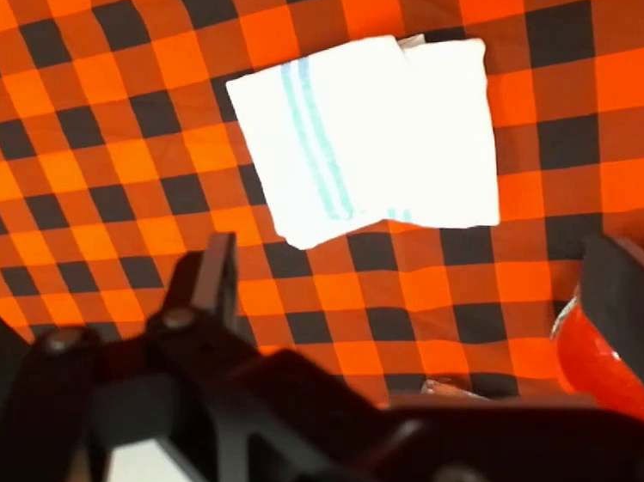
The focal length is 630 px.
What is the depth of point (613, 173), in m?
0.465
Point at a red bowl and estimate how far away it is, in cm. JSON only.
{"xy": [595, 374], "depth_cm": 52.7}
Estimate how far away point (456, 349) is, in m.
0.586
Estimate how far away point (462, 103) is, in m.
0.451
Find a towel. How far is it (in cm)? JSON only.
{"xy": [362, 116], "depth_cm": 46.7}
